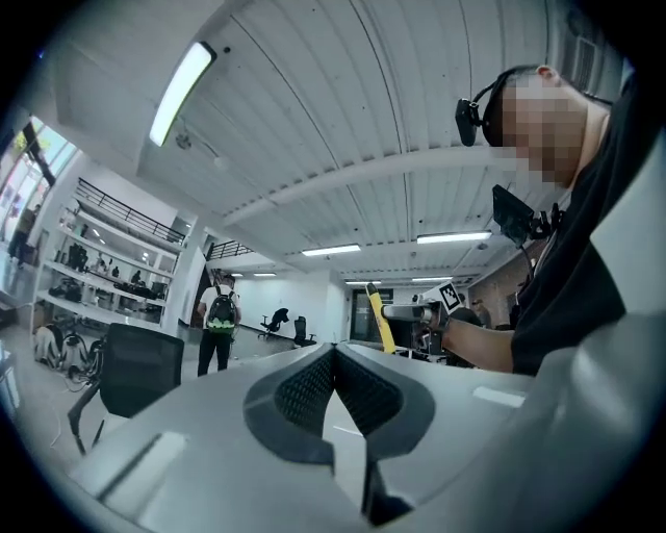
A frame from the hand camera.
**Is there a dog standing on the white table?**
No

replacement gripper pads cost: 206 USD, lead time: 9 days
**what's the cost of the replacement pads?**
206 USD

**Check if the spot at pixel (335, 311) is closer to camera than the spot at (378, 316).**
No

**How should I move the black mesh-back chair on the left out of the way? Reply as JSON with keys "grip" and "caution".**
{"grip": "hold the top of the backrest frame firmly", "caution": "move it slowly and watch for the cables on the floor nearby"}

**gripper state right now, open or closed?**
Partly open

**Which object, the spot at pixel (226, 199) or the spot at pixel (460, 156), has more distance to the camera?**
spot at pixel (226, 199)

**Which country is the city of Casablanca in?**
Morocco

